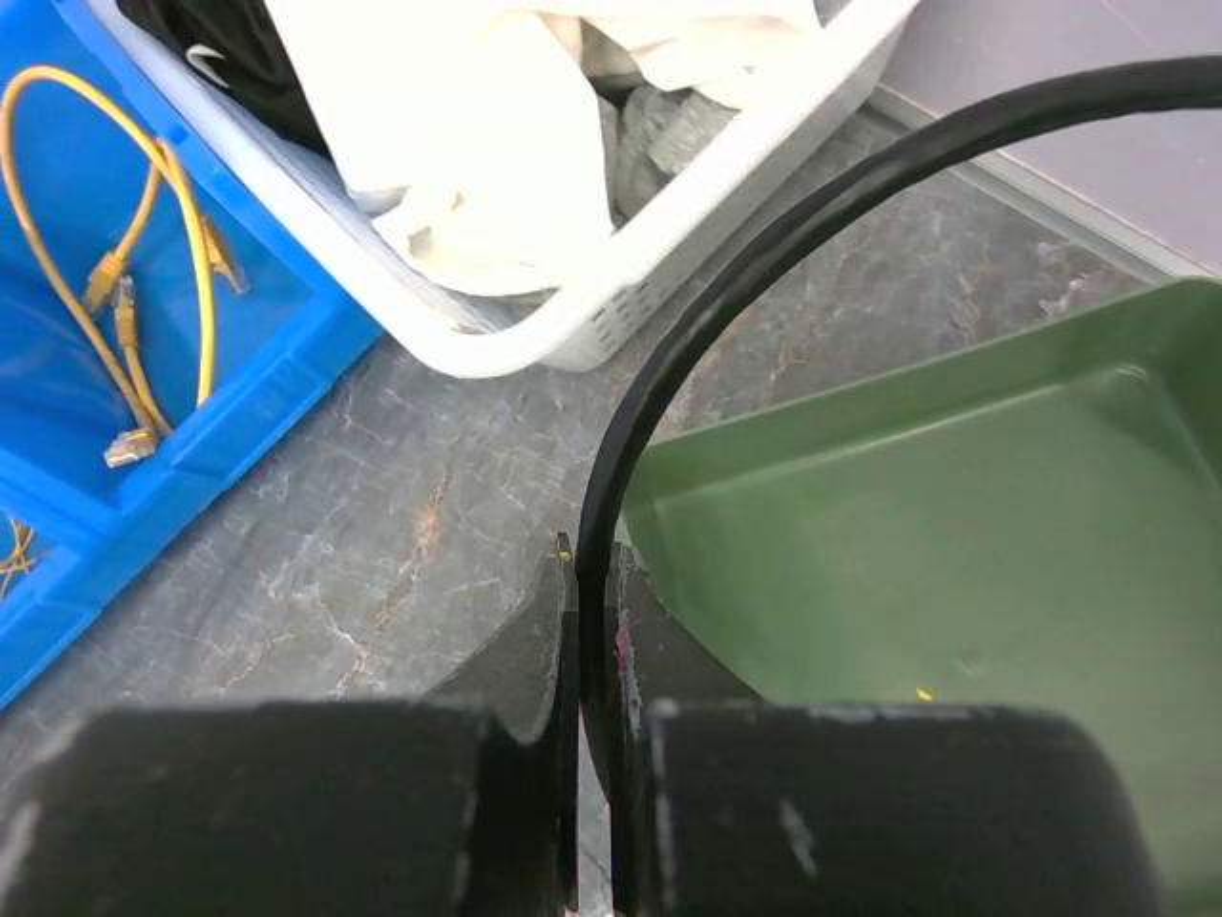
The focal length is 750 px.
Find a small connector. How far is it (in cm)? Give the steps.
Location: (134, 444)
Edge pixels: (103, 455), (156, 438)
Apparent span = √((156 - 103)² + (455 - 438)²) = 56 px
Physical span ≈ 2.4 cm
Depth = focal length · physical span / apparent span = 750 · 2.4 / 56 = 32.1 cm
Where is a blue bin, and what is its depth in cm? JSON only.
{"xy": [294, 333], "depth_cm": 31.8}
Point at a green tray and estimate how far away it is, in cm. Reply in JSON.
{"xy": [982, 524], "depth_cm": 27.0}
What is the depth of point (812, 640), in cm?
27.5
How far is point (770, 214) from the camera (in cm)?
33.2
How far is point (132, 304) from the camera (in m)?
0.416
